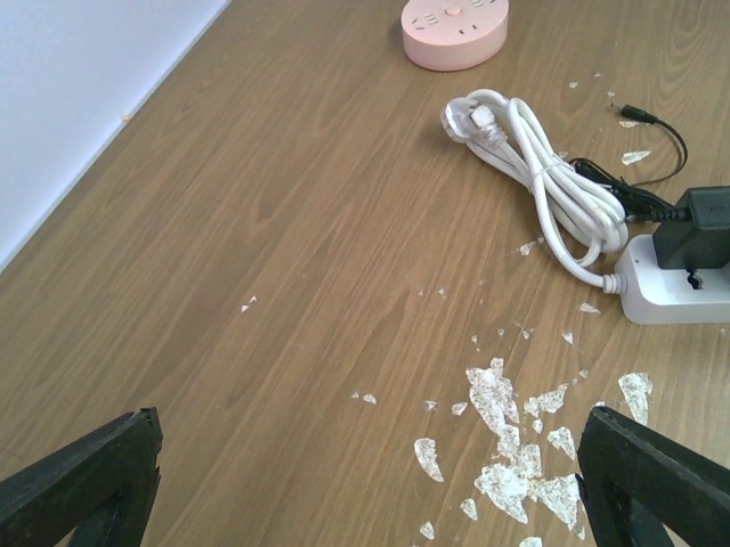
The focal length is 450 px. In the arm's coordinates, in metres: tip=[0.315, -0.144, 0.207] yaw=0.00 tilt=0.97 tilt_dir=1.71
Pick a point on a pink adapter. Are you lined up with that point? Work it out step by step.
Pink adapter: pixel (449, 34)
Going straight down, the gripper lands at: (436, 493)
Offset right in the picture: about 0.049 m
Offset up in the picture: about 0.385 m
Picture right, in the arm's axes = (cos(yaw), sin(yaw)) = (cos(0.00), sin(0.00)) = (1.000, 0.000)
Picture up, in the arm's axes = (-sin(yaw), cos(yaw)) = (0.000, 1.000)
Move = offset right * picture right + offset up * picture up = 0.049 * (1.000, 0.000) + 0.385 * (0.000, 1.000) = (0.049, 0.385) m
Target = tip + move = (0.315, -0.144) + (0.049, 0.385) = (0.364, 0.241) m
Distance to move = sqrt(0.049^2 + 0.385^2) = 0.388 m
Lined up (within 0.02 m)? 0.388 >= 0.02, so no
